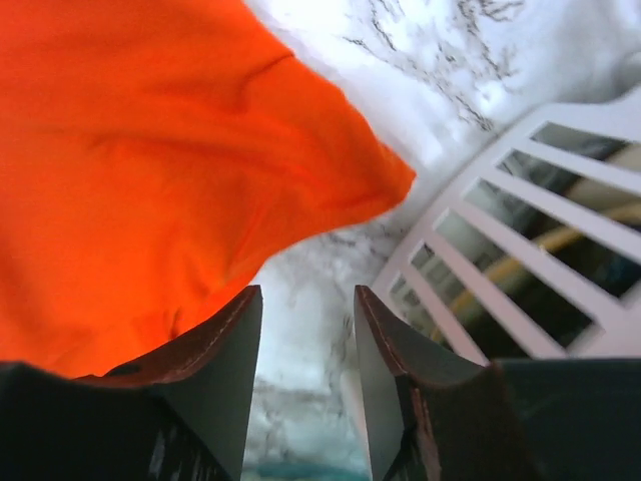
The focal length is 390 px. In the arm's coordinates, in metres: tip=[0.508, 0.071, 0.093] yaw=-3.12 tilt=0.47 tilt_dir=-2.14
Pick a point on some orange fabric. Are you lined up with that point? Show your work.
Orange fabric: pixel (174, 150)
Where the gripper would land: (279, 231)
Offset right in the picture: about -0.043 m
Offset up in the picture: about 0.043 m
Picture right, in the arm's axes = (cos(yaw), sin(yaw)) = (cos(-3.12), sin(-3.12)) = (-1.000, -0.022)
Picture up, in the arm's axes = (-sin(yaw), cos(yaw)) = (0.022, -1.000)
Move = offset right * picture right + offset up * picture up = -0.043 * (-1.000, -0.022) + 0.043 * (0.022, -1.000) = (0.044, -0.042) m
Target = tip + move = (0.508, 0.071) + (0.044, -0.042) = (0.552, 0.029) m
Length of the move = sqrt(0.044^2 + (-0.042)^2) = 0.061 m
Lined up (within 0.02 m)? 0.061 >= 0.02, so no
